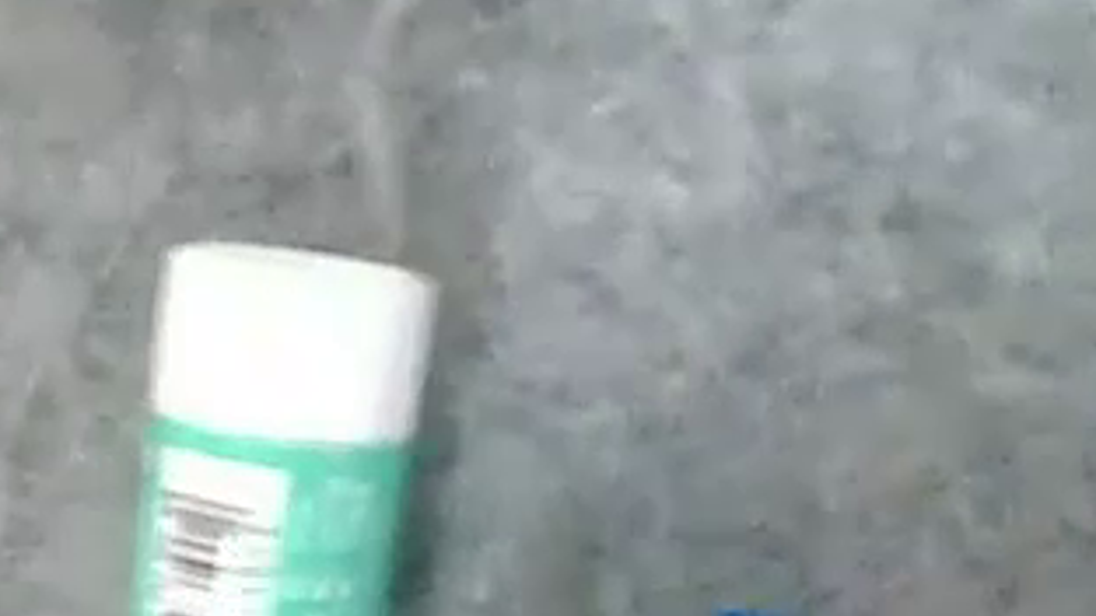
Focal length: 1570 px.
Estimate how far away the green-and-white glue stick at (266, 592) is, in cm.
12.3
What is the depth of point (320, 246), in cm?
13.4
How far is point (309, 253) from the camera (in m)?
0.13
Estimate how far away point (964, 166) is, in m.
0.13
